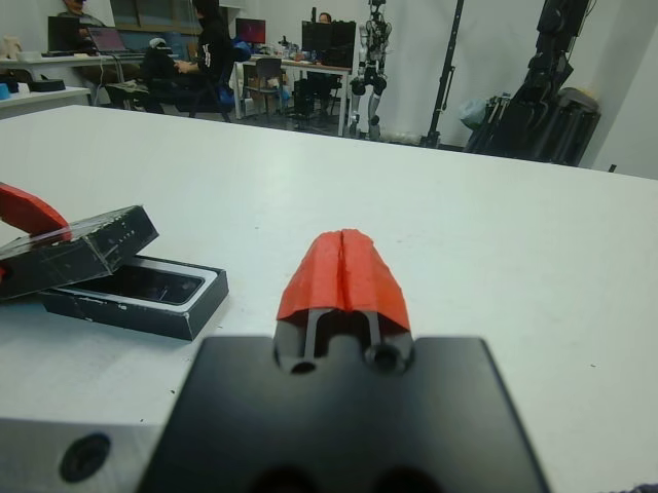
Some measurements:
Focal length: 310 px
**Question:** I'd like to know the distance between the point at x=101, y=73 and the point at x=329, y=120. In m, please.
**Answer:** 2.03 metres

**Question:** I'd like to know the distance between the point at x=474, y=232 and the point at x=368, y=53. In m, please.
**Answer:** 2.89 metres

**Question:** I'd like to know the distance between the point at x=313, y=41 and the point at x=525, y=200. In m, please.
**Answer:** 3.29 metres

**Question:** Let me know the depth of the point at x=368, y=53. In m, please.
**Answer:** 2.61 metres

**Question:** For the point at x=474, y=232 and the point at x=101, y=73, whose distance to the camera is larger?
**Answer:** The point at x=101, y=73

